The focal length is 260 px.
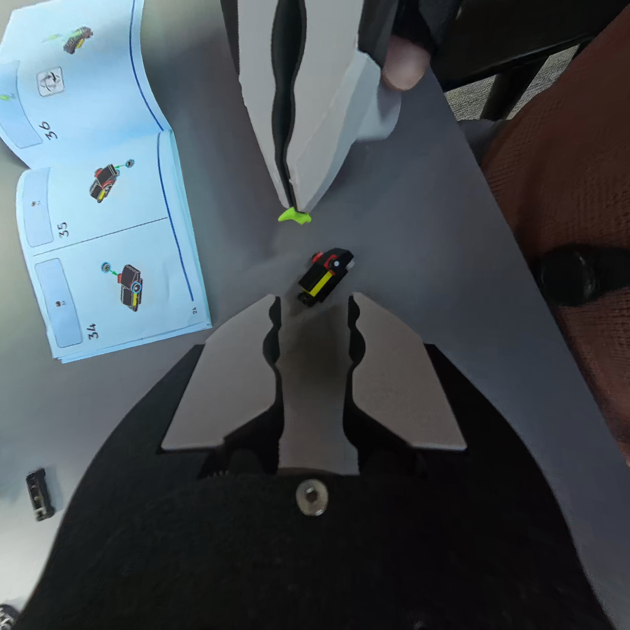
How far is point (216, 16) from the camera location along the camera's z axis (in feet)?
0.592

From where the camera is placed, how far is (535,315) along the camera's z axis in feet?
0.498

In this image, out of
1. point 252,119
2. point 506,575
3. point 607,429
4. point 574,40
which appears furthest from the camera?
point 574,40

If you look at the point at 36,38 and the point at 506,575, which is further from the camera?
the point at 36,38

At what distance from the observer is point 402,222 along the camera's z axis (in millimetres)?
162

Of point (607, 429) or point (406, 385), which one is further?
point (607, 429)

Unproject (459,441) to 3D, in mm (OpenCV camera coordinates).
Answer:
(34, 30, 63)

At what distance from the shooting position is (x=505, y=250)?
0.512ft

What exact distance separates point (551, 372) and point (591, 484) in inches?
2.40

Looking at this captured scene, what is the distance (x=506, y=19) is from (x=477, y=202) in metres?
0.272

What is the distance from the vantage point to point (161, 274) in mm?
161

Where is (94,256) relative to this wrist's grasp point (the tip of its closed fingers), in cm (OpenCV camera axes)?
(-13.5, -2.6, 1.9)

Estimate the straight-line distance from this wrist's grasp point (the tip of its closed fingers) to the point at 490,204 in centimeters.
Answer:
12.1

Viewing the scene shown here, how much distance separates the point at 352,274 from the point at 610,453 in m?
0.170

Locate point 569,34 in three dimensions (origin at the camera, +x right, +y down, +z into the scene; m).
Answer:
(0.252, -0.277, 0.262)

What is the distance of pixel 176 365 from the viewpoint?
0.274 feet

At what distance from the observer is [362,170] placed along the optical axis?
166mm

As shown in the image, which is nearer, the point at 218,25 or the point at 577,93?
the point at 577,93

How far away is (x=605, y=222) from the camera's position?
0.120m

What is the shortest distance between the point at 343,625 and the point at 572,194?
0.190 m

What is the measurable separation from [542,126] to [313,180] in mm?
158

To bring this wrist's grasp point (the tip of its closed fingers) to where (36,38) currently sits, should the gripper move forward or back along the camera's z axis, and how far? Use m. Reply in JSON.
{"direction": "forward", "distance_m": 0.030}

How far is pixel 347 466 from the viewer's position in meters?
0.154

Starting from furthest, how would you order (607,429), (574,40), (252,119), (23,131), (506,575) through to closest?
(574,40)
(23,131)
(607,429)
(252,119)
(506,575)

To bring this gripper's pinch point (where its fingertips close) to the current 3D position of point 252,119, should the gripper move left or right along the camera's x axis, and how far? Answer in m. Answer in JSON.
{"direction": "left", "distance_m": 0.026}

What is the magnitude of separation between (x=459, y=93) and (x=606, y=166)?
1.110 m

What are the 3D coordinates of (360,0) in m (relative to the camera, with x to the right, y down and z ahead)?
(0.013, -0.091, 0.076)
